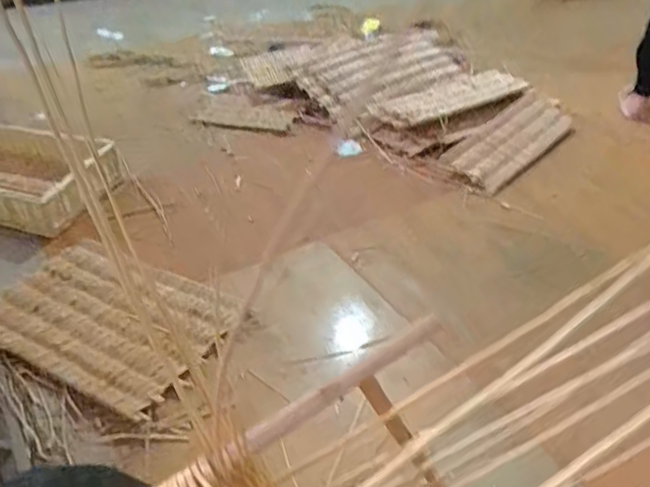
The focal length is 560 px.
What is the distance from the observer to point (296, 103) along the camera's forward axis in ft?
5.840

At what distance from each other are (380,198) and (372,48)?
0.693 meters

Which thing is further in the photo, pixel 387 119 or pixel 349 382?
pixel 387 119

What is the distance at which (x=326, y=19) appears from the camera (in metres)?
2.388

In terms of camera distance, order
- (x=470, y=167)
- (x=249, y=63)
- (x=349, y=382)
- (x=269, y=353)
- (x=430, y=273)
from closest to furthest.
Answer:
(x=349, y=382) < (x=269, y=353) < (x=430, y=273) < (x=470, y=167) < (x=249, y=63)

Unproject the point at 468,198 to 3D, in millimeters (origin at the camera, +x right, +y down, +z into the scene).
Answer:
(380, -118, 1482)

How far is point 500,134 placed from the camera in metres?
1.620

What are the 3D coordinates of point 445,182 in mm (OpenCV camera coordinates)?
(329, -167, 1530)

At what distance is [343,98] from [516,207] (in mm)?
633

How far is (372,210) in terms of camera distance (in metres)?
1.474

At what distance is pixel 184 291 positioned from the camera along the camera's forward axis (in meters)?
1.142

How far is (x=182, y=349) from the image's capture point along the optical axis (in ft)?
3.369

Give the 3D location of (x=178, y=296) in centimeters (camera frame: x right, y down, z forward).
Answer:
(-29.5, 10.7, 112.5)

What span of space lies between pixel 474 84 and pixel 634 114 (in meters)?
0.498

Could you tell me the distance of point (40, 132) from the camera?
1.374 metres

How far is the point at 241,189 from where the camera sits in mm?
1637

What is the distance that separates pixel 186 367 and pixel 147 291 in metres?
0.201

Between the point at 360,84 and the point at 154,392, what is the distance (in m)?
1.197

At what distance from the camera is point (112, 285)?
112.5cm

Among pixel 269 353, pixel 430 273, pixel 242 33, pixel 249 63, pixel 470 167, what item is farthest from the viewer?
pixel 242 33

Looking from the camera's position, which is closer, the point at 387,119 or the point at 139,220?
the point at 139,220

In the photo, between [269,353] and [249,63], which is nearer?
[269,353]

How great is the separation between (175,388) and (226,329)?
0.160 meters
